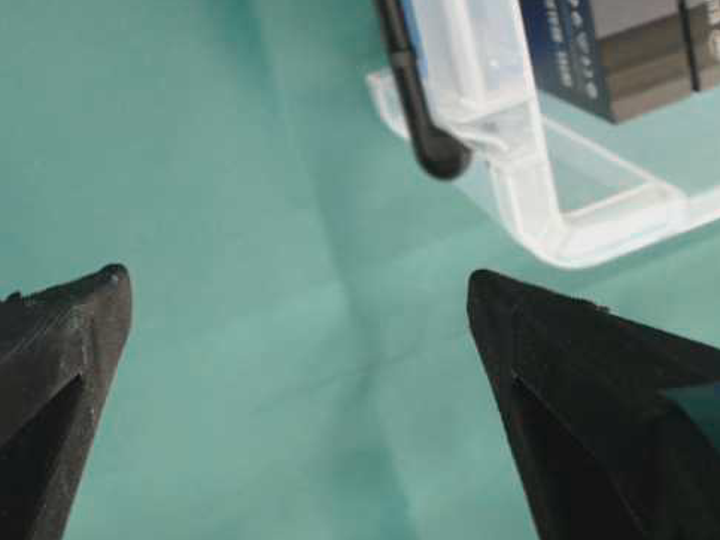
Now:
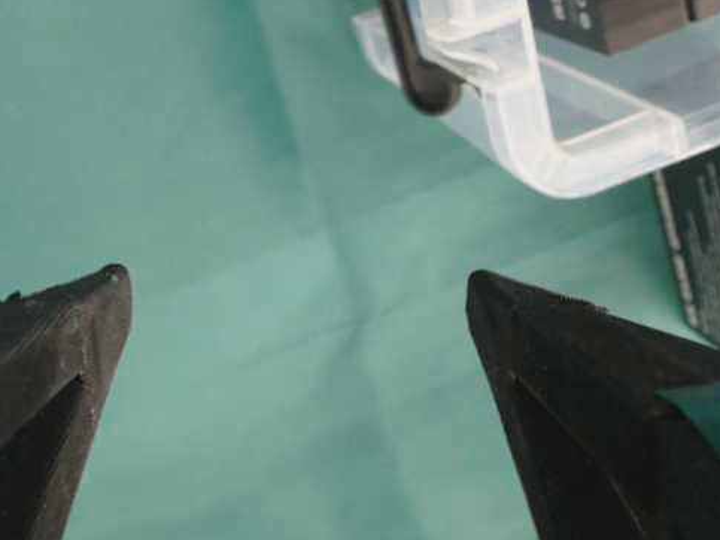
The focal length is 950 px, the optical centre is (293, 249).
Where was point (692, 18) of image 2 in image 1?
[695, 89]
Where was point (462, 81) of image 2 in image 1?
[472, 151]
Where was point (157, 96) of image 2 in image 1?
[175, 151]
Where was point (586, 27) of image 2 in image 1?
[593, 96]
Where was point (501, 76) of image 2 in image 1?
[510, 154]
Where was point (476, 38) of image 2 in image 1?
[486, 117]
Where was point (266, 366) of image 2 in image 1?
[278, 411]
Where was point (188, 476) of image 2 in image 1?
[200, 518]
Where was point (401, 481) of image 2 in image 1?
[410, 524]
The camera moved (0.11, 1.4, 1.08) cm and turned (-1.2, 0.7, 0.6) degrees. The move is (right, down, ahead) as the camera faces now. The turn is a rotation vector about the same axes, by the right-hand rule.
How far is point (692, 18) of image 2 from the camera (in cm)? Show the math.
In image 1: (695, 89)
Lens distortion: small
Without the rotation = (695, 89) rotated by (1.2, -0.7, -0.6) degrees = (681, 65)
Shift in y = 65 - 18 = 47 px
Pixels from centre = 65 - 249 = -184 px
Depth = (focal length * move down - pixels from centre * move ahead) / shift = (950 * 1.4 - (-184) * 1.08) / 47 = (1330 - (-198.72)) / 47 = 1528.72 / 47 = 32.5 cm
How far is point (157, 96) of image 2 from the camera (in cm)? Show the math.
In image 1: (175, 151)
Lens distortion: small
Without the rotation = (175, 151) rotated by (1.2, -0.7, -0.6) degrees = (162, 132)
Shift in y = 132 - 96 = 36 px
Pixels from centre = 132 - 249 = -117 px
Depth = (focal length * move down - pixels from centre * move ahead) / shift = (950 * 1.4 - (-117) * 1.08) / 36 = (1330 - (-126.36)) / 36 = 1456.36 / 36 = 40.5 cm
